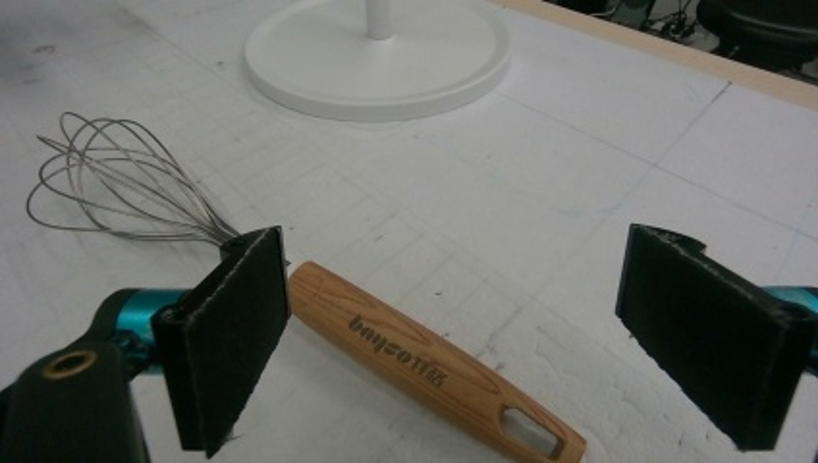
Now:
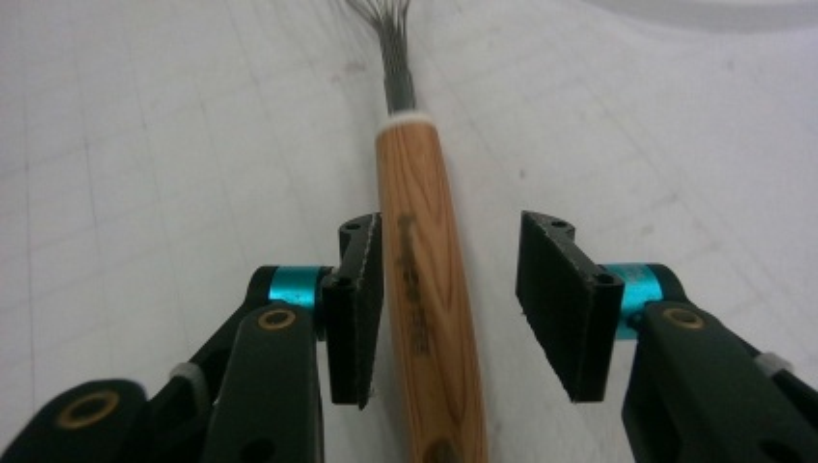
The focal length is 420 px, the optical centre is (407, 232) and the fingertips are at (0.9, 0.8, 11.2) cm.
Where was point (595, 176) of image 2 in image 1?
[340, 216]
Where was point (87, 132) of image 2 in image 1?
out of view
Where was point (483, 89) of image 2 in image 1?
[258, 183]
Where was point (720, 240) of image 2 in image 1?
[423, 231]
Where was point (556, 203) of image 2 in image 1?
[317, 238]
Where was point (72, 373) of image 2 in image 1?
out of view
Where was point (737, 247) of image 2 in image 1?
[434, 233]
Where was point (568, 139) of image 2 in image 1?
[320, 200]
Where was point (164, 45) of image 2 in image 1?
out of view
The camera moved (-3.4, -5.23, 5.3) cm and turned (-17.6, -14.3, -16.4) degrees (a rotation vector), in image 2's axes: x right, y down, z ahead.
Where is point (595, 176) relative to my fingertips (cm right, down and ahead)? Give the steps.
In image 1: (340, 216)
Lens distortion: small
With the camera's turn undone = (340, 216) rotated by (17.6, 14.3, 16.4) degrees = (471, 78)
Shift in x = 471 - 595 = -124 px
Pixels from centre = 471 - 407 = 64 px
Depth = (focal length * move right - pixels from centre * move ahead) / shift = (420 * (-3.4) - 64 * 5.3) / (-124) = (-1428 - 339.2) / (-124) = -1767.2 / (-124) = 14.3 cm
Right of the camera = (x - centre x) * depth / focal length = (595 - 407) * 14.3 / 420 = 6.4 cm
Down from the camera = (y - centre y) * depth / focal length = (176 - 232) * 14.3 / 420 = -1.9 cm
Offset = (right, down, depth) - fingertips = (6.4, -1.9, 14.3) - (0.9, 0.8, 11.2) = (5.5, -2.7, 3.1) cm
Would closing now pinch that exact spot? no
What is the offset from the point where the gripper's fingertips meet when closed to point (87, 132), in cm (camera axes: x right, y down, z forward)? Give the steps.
In image 1: out of view, so can't triangulate
Estimated depth ~ 16.9 cm
Right of the camera = (x - centre x) * depth / focal length = (87 - 407) * 16.9 / 420 = -12.9 cm
Down from the camera = (y - centre y) * depth / focal length = (132 - 232) * 16.9 / 420 = -4.0 cm
Offset = (right, down, depth) - fingertips = (-12.9, -4.0, 16.9) - (0.9, 0.8, 11.2) = (-13.8, -4.8, 5.7) cm
Would closing now pinch that exact spot? no
